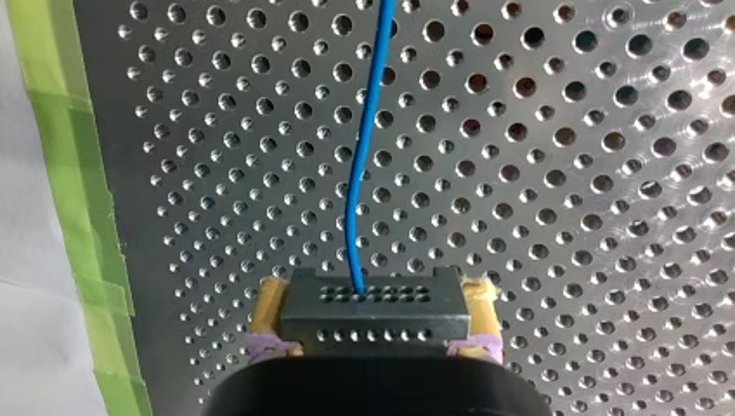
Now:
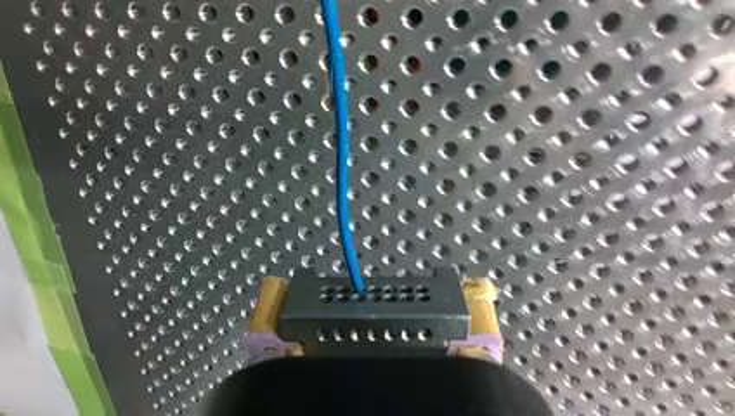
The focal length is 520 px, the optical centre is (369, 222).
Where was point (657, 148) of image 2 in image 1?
out of view
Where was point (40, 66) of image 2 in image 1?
[131, 73]
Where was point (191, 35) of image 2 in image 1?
[319, 49]
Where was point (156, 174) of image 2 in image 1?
[251, 195]
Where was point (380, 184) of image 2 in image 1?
[512, 217]
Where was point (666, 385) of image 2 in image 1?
out of view
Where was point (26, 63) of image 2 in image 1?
[115, 69]
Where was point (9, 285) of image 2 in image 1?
[56, 304]
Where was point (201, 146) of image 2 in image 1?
[310, 168]
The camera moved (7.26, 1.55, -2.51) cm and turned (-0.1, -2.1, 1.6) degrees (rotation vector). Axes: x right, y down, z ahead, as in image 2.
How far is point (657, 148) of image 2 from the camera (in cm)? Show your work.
Same point in image 1: out of view, so can't triangulate
Depth by eye ≈ 22.9 cm
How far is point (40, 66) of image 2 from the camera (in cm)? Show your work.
Same point in image 1: (131, 73)
Lens distortion: small
Corrected for the turn = (131, 73) rotated by (0.1, 2.1, -1.6) degrees = (150, 81)
Parallax in x = 150 - 40 = 110 px
Pixels from centre = 150 - 369 = -219 px
Depth = (focal length * move right - pixels from centre * move ahead) / parallax = (520 * 7.26 - (-219) * (-2.51)) / 110 = (3775.2 - 549.69) / 110 = 3225.51 / 110 = 29.3 cm
